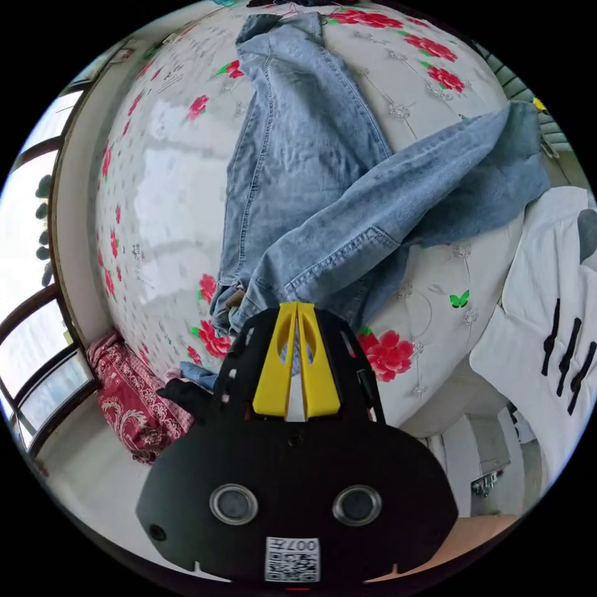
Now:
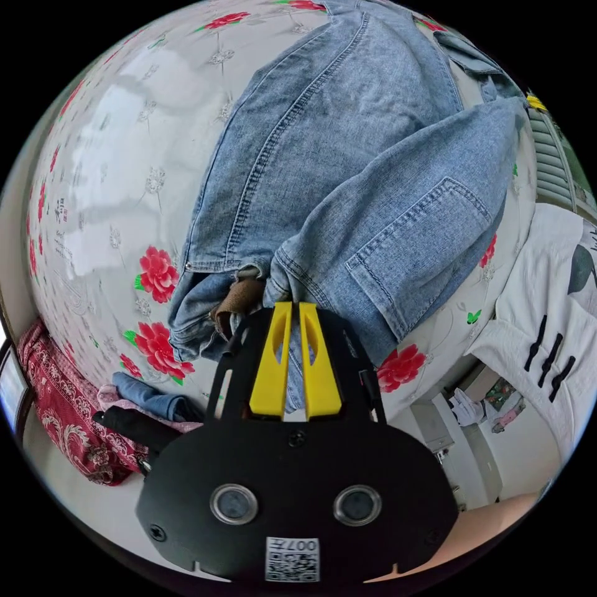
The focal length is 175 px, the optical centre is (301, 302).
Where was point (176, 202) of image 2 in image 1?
[213, 248]
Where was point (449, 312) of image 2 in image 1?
[421, 297]
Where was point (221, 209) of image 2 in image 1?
[231, 252]
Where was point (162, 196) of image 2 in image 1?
[205, 245]
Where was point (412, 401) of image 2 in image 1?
[420, 397]
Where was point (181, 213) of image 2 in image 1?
[217, 254]
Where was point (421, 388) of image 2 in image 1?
[424, 382]
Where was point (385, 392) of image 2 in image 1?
[381, 381]
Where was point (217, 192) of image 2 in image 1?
[227, 244]
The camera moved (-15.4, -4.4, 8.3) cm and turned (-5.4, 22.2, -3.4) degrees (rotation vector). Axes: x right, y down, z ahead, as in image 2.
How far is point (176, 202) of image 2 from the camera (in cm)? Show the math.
Match in image 1: (213, 248)
Lens distortion: too large to triangulate
Depth by eye ≈ 15.5 cm
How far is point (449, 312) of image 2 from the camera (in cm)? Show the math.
Match in image 1: (421, 297)
Lens distortion: too large to triangulate
Depth by eye ≈ 22.8 cm
